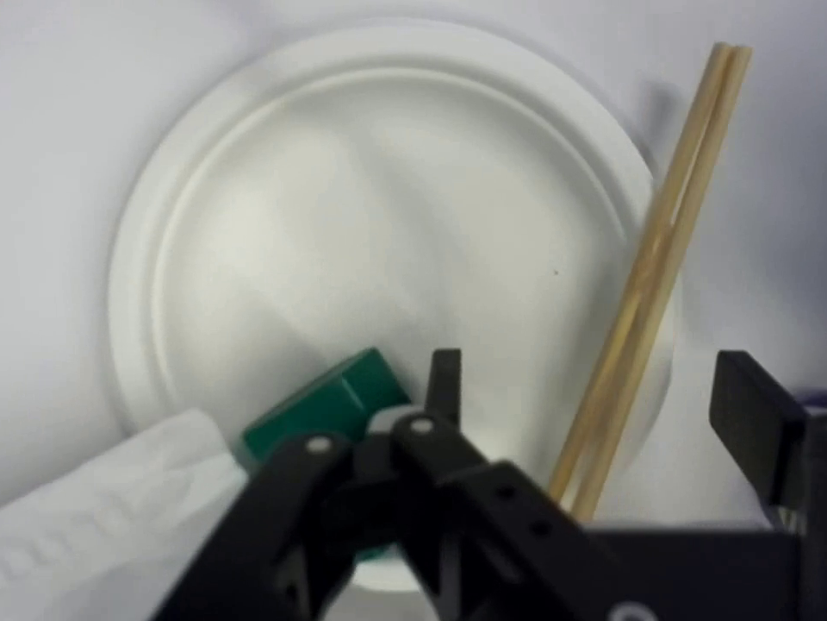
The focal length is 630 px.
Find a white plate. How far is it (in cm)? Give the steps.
Pixel: (388, 52)
Edge pixels: (128, 203), (628, 272)
Size in the image = sqrt((628 - 128)^2 + (272 - 203)^2) = 505 px
Real size ≈ 14.4 cm
Depth = focal length * real size / size in the image = 630 * 14.4 / 505 = 18.0 cm
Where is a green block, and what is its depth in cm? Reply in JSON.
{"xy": [328, 405], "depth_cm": 15.7}
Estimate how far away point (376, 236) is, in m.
0.18
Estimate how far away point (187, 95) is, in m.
0.18
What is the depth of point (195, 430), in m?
0.17
